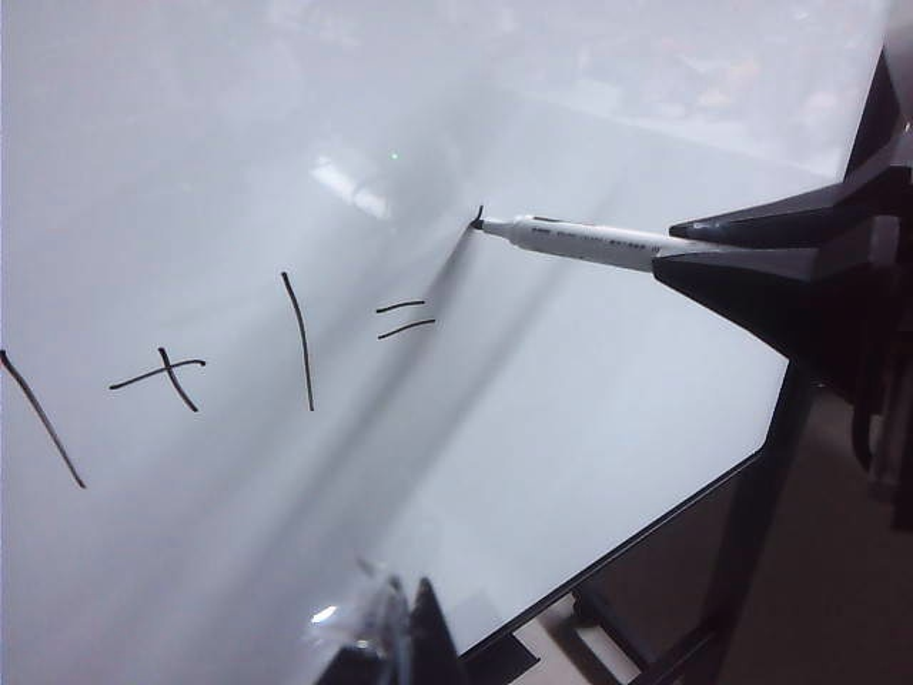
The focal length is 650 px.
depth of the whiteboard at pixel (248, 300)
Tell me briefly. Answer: Estimated at 10.0 inches.
